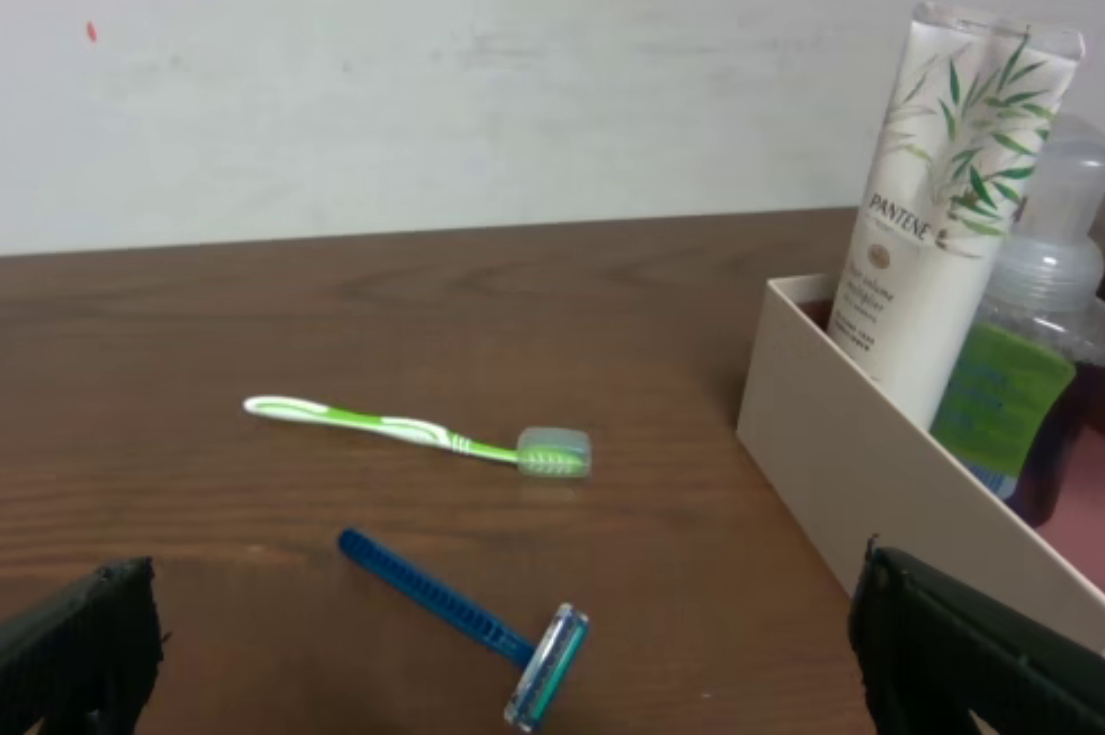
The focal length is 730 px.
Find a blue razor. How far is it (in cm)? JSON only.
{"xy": [543, 659], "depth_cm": 25.8}
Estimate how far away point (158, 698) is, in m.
0.260
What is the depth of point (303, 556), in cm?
31.5
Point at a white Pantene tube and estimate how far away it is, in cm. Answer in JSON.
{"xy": [987, 66], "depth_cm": 23.4}
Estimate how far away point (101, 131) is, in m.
0.542
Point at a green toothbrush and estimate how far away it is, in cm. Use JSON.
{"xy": [554, 451], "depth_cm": 35.5}
